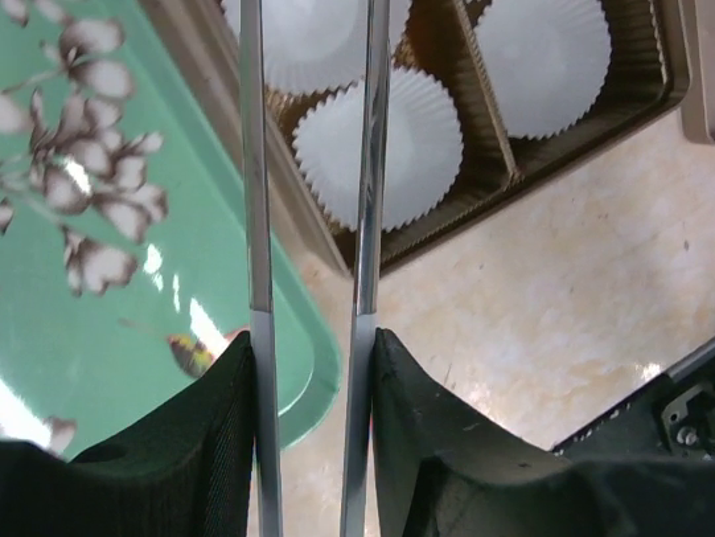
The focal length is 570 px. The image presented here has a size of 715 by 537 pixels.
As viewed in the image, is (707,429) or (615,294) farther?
(707,429)

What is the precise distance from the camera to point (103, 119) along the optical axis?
24.6cm

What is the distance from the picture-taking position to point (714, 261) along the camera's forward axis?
1.365 feet

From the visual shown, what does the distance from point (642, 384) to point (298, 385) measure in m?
0.26

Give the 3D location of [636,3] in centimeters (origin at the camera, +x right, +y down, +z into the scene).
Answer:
(13.4, -12.8, 28.4)

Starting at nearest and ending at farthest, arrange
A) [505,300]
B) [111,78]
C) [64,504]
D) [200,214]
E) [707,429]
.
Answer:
[64,504] → [111,78] → [200,214] → [505,300] → [707,429]

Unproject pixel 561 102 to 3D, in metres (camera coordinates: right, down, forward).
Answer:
(0.107, -0.088, 0.311)

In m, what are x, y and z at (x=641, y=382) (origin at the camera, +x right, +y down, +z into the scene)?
(0.204, 0.083, 0.426)

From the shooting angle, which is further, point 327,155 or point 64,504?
point 327,155

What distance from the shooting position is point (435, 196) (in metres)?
0.29

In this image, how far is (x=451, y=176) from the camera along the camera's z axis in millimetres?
289

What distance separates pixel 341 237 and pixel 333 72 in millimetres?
77

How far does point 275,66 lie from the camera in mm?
257

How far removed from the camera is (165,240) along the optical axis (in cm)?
27.1

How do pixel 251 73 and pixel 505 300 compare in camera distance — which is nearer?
pixel 251 73

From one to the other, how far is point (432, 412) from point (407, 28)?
8.55 inches

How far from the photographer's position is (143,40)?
0.24 metres

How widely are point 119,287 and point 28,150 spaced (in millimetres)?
74

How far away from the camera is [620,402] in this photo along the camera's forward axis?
0.43m

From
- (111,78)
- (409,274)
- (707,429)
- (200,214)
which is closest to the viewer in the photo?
(111,78)

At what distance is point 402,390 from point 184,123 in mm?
200

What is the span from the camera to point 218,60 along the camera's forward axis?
254 millimetres

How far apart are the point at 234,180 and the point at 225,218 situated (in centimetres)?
2.2
